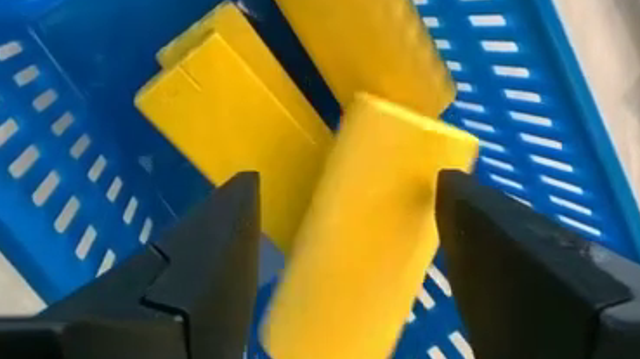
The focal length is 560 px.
A sideways reach starts at the yellow bar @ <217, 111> and ends at the yellow block @ <368, 240>. Which image direction is that, right or left?
a) left
b) right
Answer: b
Pushing the yellow bar leftward: does that bring it nearer the image centre?
a) no
b) yes
Answer: a
